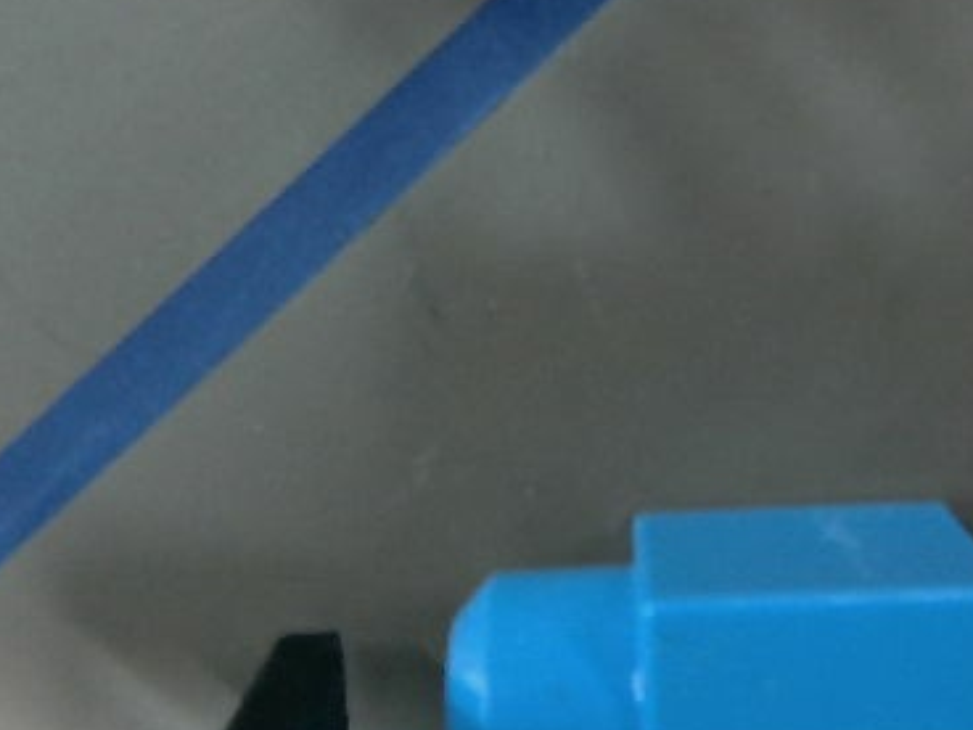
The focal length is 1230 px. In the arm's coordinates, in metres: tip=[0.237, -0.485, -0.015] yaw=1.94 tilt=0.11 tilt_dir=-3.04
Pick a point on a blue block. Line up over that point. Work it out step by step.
Blue block: pixel (797, 678)
Where the gripper would land: (726, 659)
Offset right in the picture ≈ 0.003 m
Offset up in the picture ≈ 0.014 m
Picture right, in the arm's axes = (cos(yaw), sin(yaw)) = (cos(1.94), sin(1.94)) = (-0.361, 0.933)
Picture up, in the arm's axes = (-sin(yaw), cos(yaw)) = (-0.933, -0.361)
Move = offset right × picture right + offset up × picture up = 0.003 × (-0.361, 0.933) + 0.014 × (-0.933, -0.361) = (-0.014, -0.002) m
New position = tip + move = (0.237, -0.485) + (-0.014, -0.002) = (0.223, -0.487) m
Distance to move = √((-0.014)² + (-0.002)²) = 0.014 m
Lined up before moving (within 0.02 m)? 0.014 < 0.02, so yes
